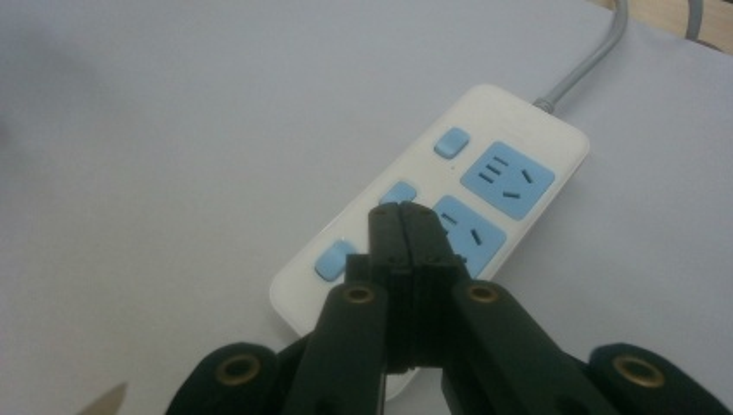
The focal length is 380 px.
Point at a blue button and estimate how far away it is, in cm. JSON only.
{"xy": [332, 260], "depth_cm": 16.4}
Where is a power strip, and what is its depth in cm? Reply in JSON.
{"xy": [484, 168], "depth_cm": 18.5}
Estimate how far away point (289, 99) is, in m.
0.256
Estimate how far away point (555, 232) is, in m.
0.200
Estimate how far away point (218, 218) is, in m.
0.214
